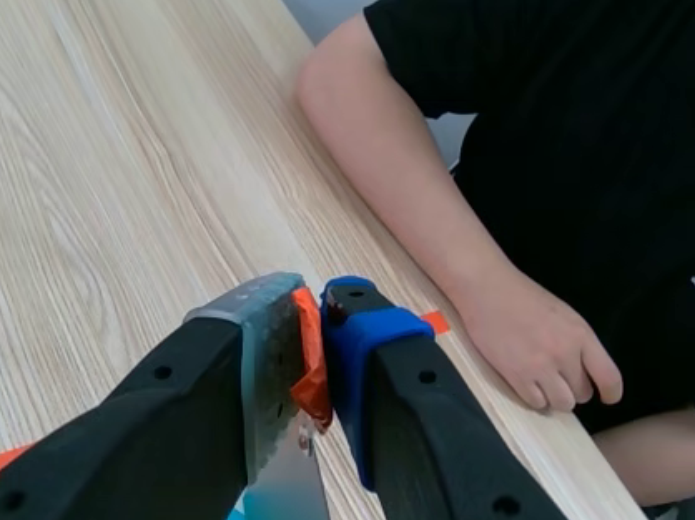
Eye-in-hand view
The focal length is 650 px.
Question: What's the range from the camera to point column 55, row 499 in cm? Write numbers in words.
Answer: six centimetres

Question: What's the range from the camera to point column 22, row 359 in cm? Write numbers in words.
Answer: thirty-eight centimetres

Question: What's the range from the camera to point column 577, row 148 in cm? Write numbers in words.
Answer: fifty-five centimetres

